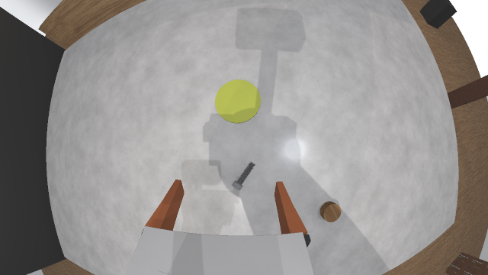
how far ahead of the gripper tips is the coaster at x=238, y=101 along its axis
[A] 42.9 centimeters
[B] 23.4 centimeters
[B]
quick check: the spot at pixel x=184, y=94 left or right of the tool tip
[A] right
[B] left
[B]
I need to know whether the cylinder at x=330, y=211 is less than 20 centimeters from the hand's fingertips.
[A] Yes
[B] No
[B]
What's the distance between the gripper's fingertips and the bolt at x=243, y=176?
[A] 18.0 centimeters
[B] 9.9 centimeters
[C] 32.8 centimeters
[A]
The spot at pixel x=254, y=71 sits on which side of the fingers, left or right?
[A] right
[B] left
[A]
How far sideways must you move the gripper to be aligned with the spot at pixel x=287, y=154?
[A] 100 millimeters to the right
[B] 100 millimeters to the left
[A]
